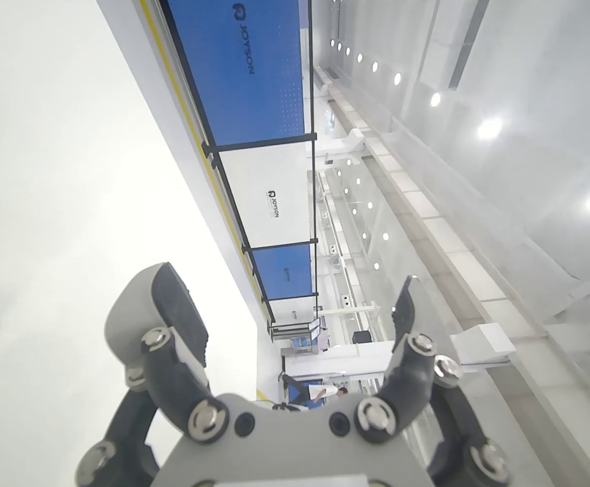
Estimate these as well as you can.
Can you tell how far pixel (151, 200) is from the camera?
Somewhere near 1.2 feet.
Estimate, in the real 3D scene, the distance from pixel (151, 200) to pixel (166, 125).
approx 5.3 feet
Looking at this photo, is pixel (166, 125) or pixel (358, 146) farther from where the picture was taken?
Farther: pixel (358, 146)
